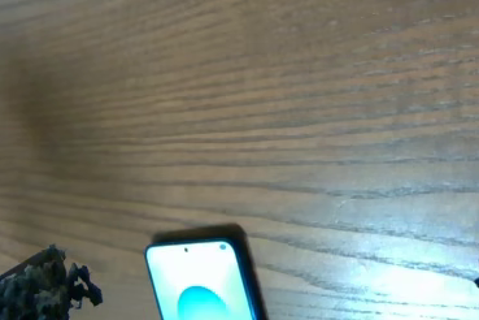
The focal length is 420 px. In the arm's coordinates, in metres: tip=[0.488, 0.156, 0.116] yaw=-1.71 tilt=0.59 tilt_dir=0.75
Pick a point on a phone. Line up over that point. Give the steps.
Phone: at (203, 276)
Where the gripper would land: (382, 178)
Offset right in the image ≈ -0.102 m
Offset up in the image ≈ -0.068 m
Image right, in the arm's axes = (cos(yaw), sin(yaw)) = (cos(-1.71), sin(-1.71)) = (-0.139, -0.990)
Image up, in the arm's axes = (-sin(yaw), cos(yaw)) = (0.990, -0.139)
Move = offset right × image right + offset up × image up = -0.102 × (-0.139, -0.990) + (-0.068) × (0.990, -0.139) = (-0.053, 0.110) m
New position = tip + move = (0.488, 0.156) + (-0.053, 0.110) = (0.435, 0.266) m
Distance to move = √((-0.053)² + 0.110²) = 0.122 m
Lined up before moving (within 0.02 m)? 0.122 ≥ 0.02, so no
